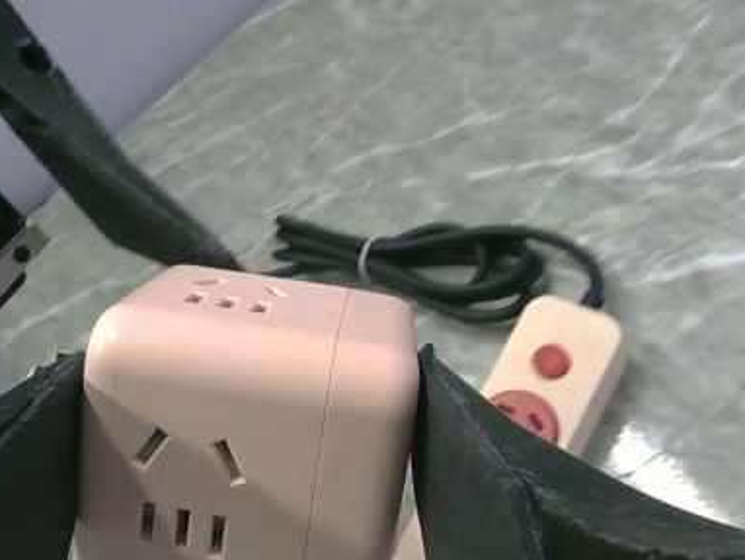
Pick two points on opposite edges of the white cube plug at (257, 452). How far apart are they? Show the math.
True size ≈ 5.5 cm
Endpoints: (83, 425), (403, 475)
Size in the image = √((403 − 83)² + (475 − 425)²) = 324 px
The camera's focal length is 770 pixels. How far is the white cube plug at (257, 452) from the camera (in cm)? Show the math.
Depth = focal length × true size ÷ size in the image = 770 × 5.5 ÷ 324 = 13.1 cm
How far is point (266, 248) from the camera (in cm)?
52.8
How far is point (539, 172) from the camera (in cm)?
44.0
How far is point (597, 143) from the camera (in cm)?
43.0
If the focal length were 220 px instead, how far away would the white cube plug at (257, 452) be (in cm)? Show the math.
Depth = focal length × true size ÷ size in the image = 220 × 5.5 ÷ 324 = 3.7 cm
